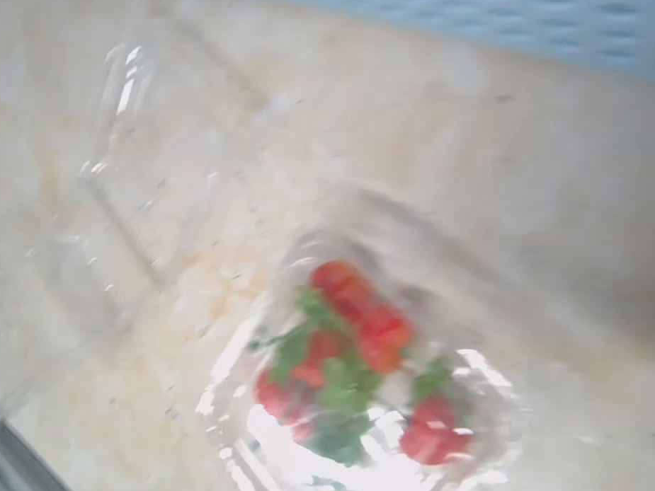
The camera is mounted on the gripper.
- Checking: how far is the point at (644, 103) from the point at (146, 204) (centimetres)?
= 22.9
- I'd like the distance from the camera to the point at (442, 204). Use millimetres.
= 184
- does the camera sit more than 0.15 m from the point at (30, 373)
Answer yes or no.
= yes
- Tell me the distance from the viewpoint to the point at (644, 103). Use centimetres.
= 15.3
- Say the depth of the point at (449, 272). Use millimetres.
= 183
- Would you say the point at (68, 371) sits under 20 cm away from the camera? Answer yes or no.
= no
